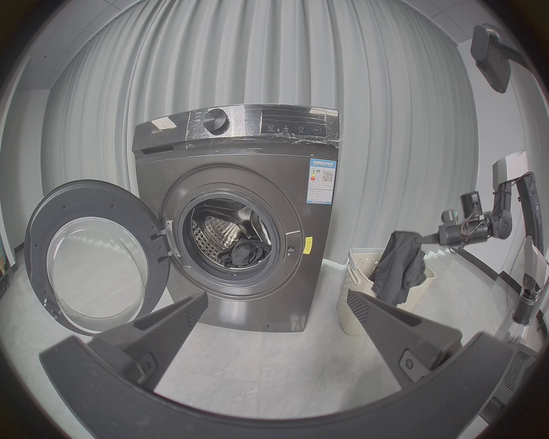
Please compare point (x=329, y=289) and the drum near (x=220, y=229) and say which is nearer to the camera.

The drum near (x=220, y=229)

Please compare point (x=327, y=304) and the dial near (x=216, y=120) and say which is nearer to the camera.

The dial near (x=216, y=120)

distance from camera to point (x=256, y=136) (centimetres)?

31.3 cm

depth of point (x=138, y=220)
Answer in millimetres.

317 mm

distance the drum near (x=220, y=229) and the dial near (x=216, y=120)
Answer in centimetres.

51.2 cm

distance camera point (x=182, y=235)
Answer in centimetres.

42.5 cm

